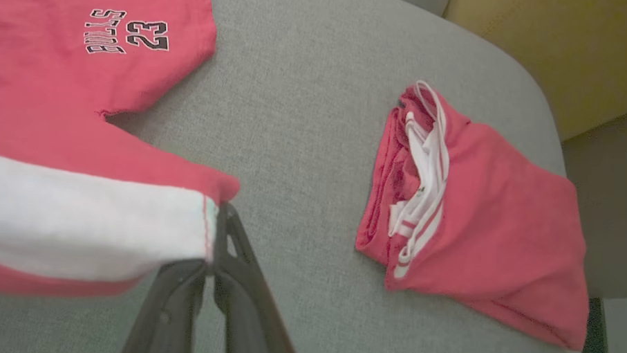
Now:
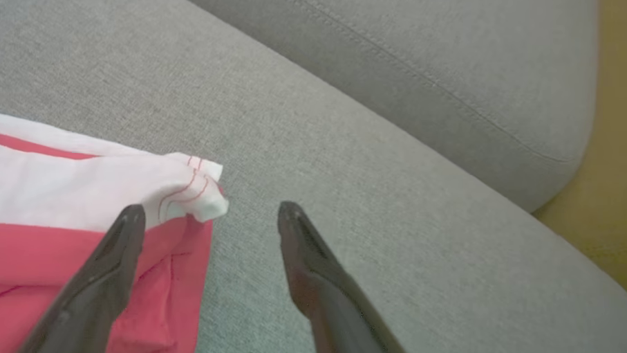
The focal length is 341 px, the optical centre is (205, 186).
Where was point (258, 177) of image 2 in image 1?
out of view
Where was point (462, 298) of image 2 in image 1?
[360, 26]
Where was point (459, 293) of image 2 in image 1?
[357, 24]
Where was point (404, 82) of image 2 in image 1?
out of view
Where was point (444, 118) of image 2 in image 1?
out of view
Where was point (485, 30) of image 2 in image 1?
out of view
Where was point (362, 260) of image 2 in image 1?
[296, 10]
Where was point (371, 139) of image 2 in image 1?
out of view
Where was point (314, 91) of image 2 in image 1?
out of view
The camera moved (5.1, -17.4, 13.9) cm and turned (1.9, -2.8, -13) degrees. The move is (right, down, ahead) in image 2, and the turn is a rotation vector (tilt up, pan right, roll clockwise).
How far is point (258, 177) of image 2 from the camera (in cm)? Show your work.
In image 1: out of view, so can't triangulate
Depth: about 19.3 cm
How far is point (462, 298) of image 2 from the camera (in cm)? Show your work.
In image 1: (360, 26)
Lens distortion: small
With the camera's turn undone = (360, 26) rotated by (-1.9, 2.8, 13) degrees = (410, 77)
Parallax in y = 77 - 298 = -221 px
Pixels from centre = 77 - 186 = -109 px
Depth = (focal length * move down - pixels from centre * move ahead) / parallax = (341 * (-17.4) - (-109) * 13.9) / (-221) = (-5933.4 - (-1515.1)) / (-221) = -4418.3 / (-221) = 20.0 cm
